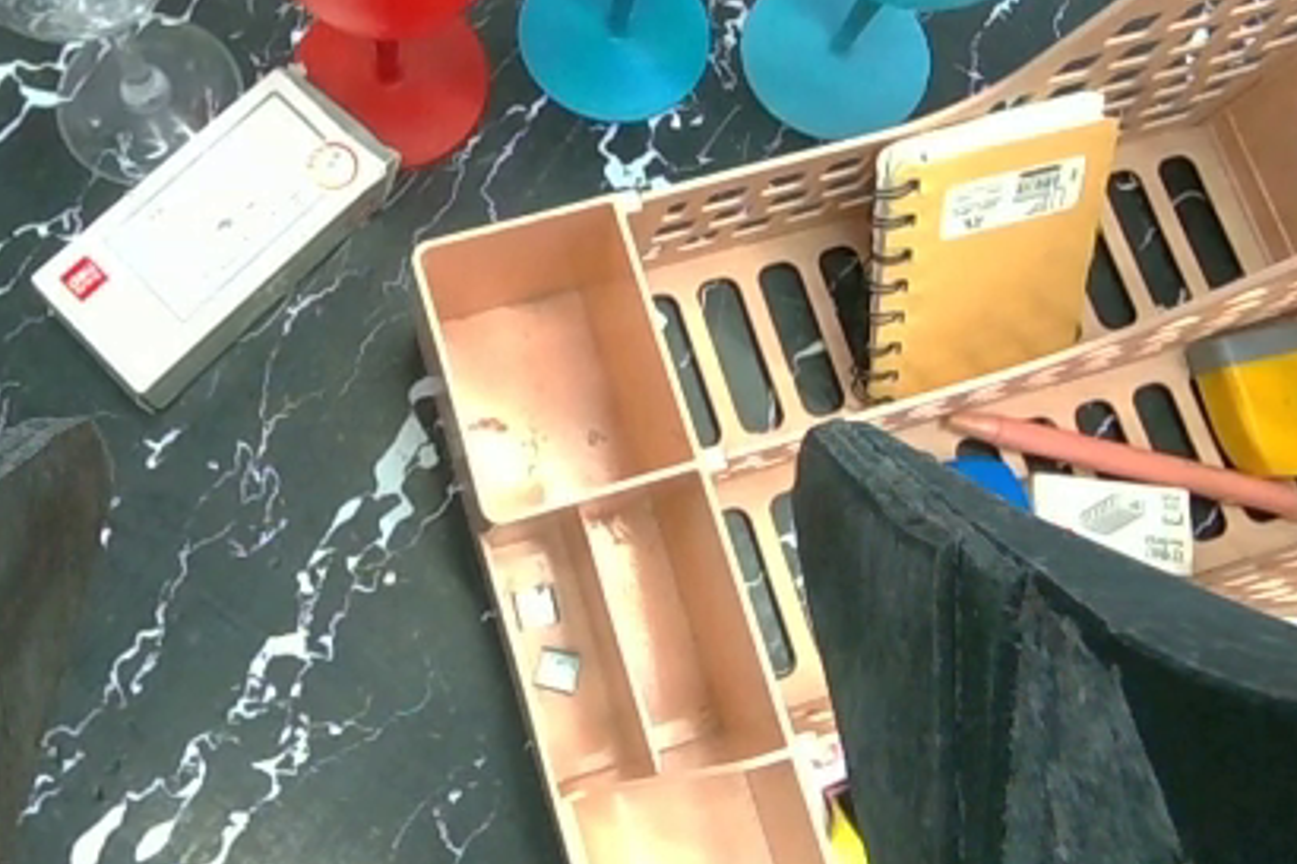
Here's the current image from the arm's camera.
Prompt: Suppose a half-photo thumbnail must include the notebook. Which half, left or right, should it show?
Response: Right

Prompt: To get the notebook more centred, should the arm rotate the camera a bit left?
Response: No

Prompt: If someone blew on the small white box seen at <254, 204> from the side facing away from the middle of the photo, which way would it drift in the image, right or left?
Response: Right

